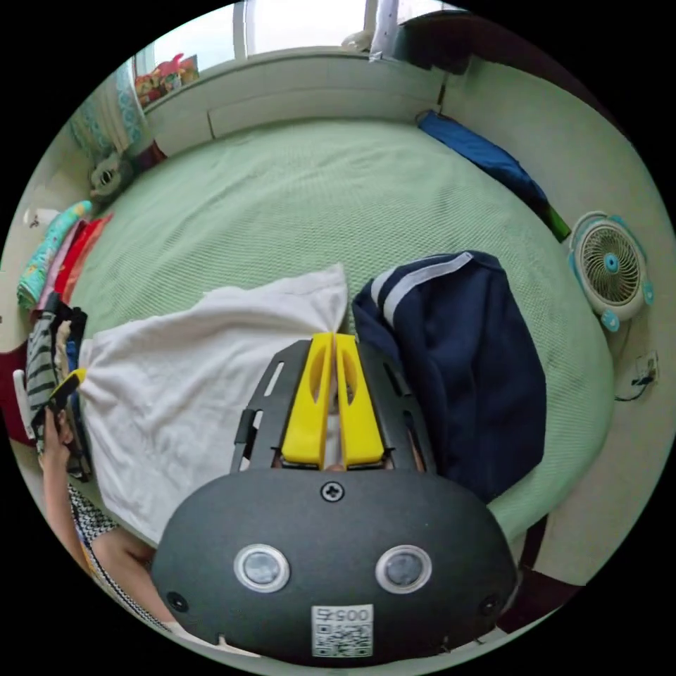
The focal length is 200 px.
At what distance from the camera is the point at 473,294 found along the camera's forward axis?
0.18 meters

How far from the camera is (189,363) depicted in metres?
0.19

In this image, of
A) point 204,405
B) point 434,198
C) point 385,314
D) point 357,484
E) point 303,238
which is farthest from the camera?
point 434,198

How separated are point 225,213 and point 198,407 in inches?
13.75

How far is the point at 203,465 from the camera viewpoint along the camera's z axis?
0.508 feet

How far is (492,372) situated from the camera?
0.17m

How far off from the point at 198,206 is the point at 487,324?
58.2 cm

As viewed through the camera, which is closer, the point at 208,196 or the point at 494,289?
the point at 494,289

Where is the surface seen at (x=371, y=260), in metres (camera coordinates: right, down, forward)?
(0.039, -0.107, 0.245)

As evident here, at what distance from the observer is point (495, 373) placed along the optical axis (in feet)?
0.55

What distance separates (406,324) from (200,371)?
0.22 m

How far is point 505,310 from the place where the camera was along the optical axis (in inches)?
7.43

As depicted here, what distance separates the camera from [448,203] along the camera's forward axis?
31.1 centimetres

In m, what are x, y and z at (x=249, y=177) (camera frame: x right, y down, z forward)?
(-0.226, -0.402, 0.351)

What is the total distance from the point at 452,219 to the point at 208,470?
1.703 ft

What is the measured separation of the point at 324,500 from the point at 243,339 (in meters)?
0.19

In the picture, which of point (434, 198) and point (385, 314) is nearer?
point (385, 314)

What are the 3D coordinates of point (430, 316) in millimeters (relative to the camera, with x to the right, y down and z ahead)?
(75, -21, 157)

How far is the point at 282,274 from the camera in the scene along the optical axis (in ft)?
0.78

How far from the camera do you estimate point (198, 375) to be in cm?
18.6

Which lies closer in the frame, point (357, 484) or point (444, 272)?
point (357, 484)

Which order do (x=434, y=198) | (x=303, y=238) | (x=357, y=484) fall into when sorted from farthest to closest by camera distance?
(x=434, y=198) → (x=303, y=238) → (x=357, y=484)

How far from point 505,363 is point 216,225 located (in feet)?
1.59
